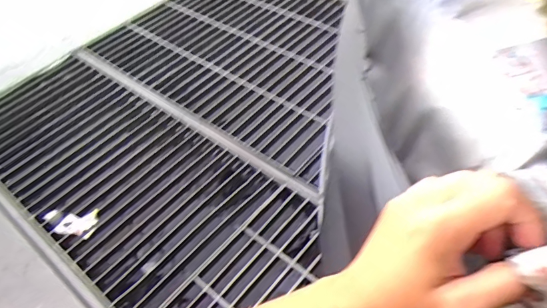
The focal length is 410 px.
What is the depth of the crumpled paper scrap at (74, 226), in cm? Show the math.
Edge pixels: (42, 218), (98, 217)
Actual size ≈ 16.0 cm
Apparent size = sqrt((98 - 42)^2 + (218 - 217)^2) = 56 px
Depth = focal length * actual size / apparent size = 410 * 16.0 / 56 = 117.1 cm
